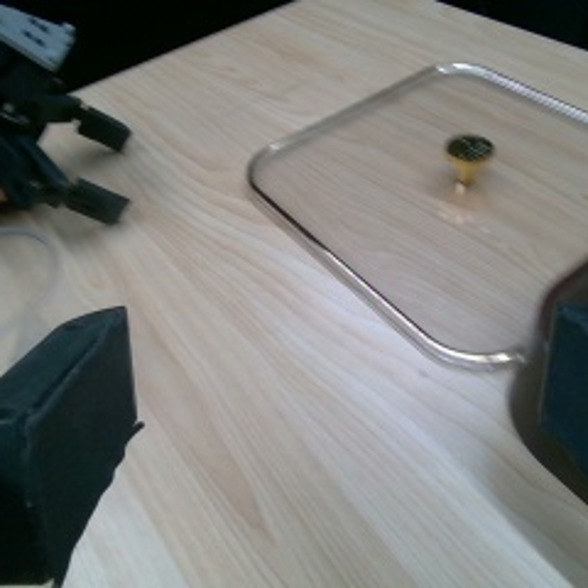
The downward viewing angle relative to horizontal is 49°.
